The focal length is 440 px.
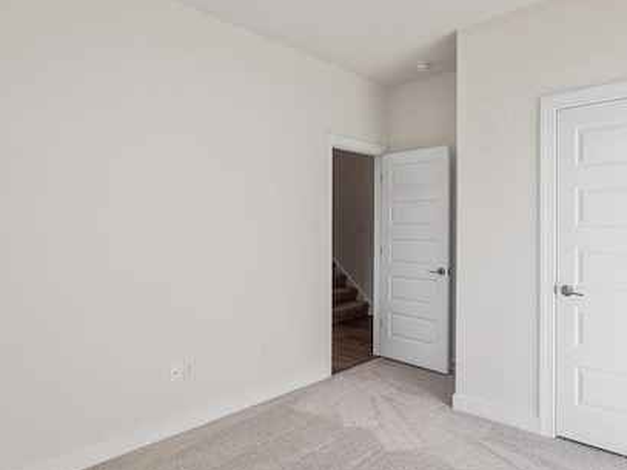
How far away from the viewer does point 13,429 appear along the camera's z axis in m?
2.34

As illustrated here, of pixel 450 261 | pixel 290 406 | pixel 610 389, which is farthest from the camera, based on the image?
pixel 450 261

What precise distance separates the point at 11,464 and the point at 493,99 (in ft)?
11.6

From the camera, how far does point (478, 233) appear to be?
3069mm

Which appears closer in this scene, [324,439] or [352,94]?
[324,439]

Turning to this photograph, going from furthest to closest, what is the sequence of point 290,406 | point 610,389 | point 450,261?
1. point 450,261
2. point 290,406
3. point 610,389

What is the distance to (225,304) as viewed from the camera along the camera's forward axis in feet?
10.7

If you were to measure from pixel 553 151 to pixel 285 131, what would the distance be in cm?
199

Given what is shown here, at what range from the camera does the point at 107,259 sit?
2.70 metres

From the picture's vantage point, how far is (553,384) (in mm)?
2622

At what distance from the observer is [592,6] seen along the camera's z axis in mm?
2567

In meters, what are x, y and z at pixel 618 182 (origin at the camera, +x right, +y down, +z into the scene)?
(1.74, -0.30, 2.39)

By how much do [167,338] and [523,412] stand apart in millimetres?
2397

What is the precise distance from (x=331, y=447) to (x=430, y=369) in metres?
1.73

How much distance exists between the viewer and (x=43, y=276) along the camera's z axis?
2.47 m

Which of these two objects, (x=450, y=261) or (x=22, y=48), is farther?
(x=450, y=261)

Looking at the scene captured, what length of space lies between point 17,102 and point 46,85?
0.17 meters

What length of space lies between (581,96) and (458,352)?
6.14ft

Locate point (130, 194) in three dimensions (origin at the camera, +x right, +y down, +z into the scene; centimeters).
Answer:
(-108, -23, 280)

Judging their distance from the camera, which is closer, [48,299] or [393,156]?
[48,299]

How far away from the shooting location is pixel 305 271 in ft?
12.5

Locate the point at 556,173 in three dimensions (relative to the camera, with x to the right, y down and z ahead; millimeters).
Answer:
(1521, -380, 2654)

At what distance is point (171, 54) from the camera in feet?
9.89
